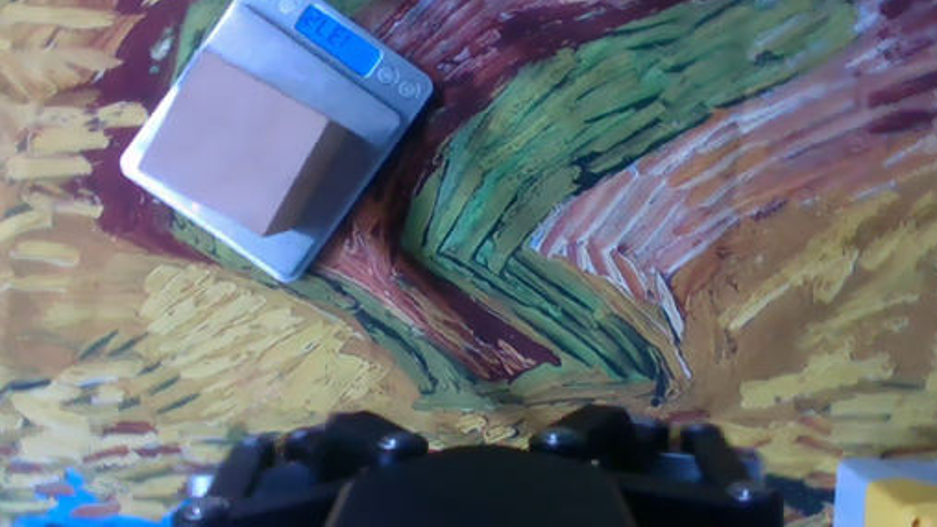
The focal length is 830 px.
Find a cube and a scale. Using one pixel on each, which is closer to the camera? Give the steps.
Cube: pixel (243, 148), depth ≈ 34.9 cm
Scale: pixel (285, 37), depth ≈ 41.2 cm
Compare the depths: 34.9 < 41.2
Closer: cube
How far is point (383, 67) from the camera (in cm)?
41.6
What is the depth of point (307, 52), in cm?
41.2
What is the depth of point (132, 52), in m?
0.42
